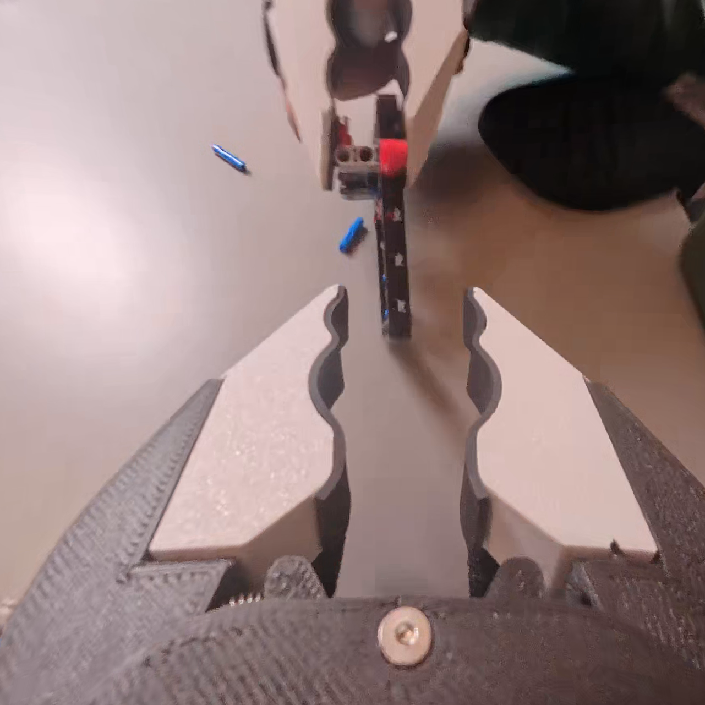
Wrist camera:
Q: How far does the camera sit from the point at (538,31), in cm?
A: Around 27.3 cm.
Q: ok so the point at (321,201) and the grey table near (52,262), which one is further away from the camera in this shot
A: The point at (321,201).
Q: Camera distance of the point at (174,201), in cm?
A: Around 25.0 cm.
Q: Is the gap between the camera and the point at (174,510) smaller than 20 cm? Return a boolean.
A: True
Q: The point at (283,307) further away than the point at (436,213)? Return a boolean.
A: False
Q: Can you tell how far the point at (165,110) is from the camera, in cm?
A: Around 29.1 cm.
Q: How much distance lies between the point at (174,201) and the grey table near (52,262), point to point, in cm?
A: Around 6.4 cm.
